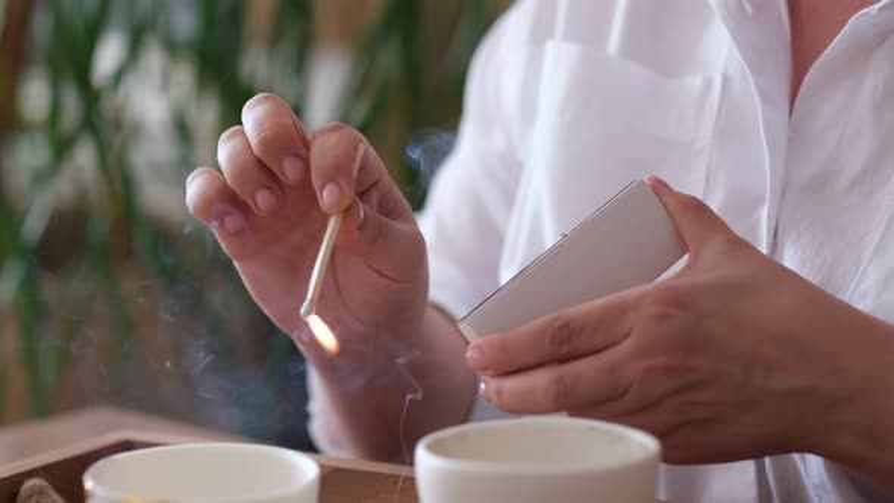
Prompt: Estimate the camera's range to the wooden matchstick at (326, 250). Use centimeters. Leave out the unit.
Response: 76.3

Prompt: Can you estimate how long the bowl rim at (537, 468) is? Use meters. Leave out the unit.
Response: 0.090

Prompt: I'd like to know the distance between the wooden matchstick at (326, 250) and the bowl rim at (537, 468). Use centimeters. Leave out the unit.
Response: 19.0

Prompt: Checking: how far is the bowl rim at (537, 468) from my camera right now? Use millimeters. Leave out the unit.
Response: 612

